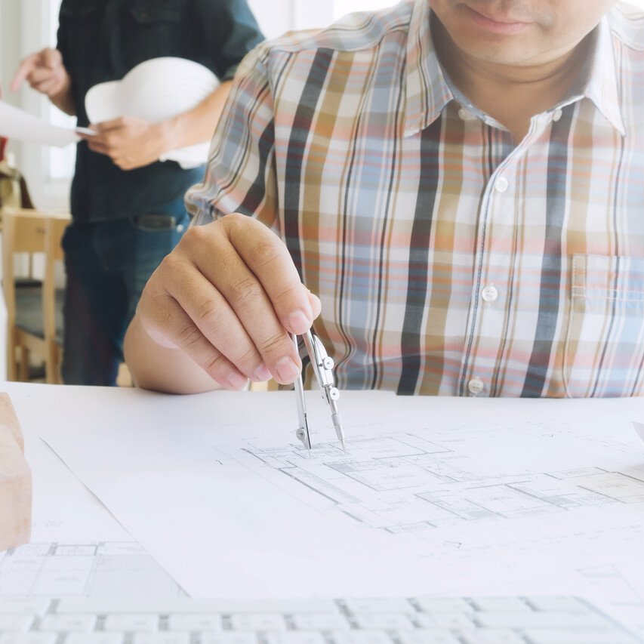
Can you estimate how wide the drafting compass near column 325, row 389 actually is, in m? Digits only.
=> 0.036
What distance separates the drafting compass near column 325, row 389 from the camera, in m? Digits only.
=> 1.058
